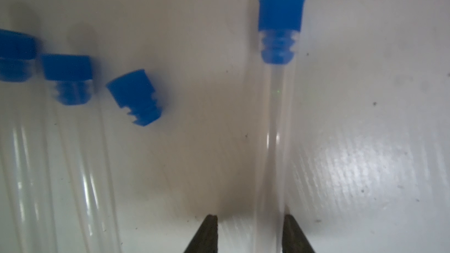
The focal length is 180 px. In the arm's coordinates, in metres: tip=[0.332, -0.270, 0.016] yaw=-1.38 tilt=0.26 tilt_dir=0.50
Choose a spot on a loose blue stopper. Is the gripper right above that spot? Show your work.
Loose blue stopper: pixel (133, 96)
Spot straight below the gripper: (251, 218)
Offset right in the picture: about -0.048 m
Offset up in the picture: about 0.062 m
Picture right, in the arm's axes = (cos(yaw), sin(yaw)) = (cos(-1.38), sin(-1.38)) = (0.190, -0.982)
Picture up, in the arm's axes = (-sin(yaw), cos(yaw)) = (0.982, 0.190)
Move = offset right * picture right + offset up * picture up = -0.048 * (0.190, -0.982) + 0.062 * (0.982, 0.190) = (0.052, 0.059) m
Goal = tip + move = (0.332, -0.270) + (0.052, 0.059) = (0.384, -0.211) m
Distance to move = sqrt(0.052^2 + 0.059^2) = 0.079 m
Lined up (within 0.02 m)? 0.079 >= 0.02, so no
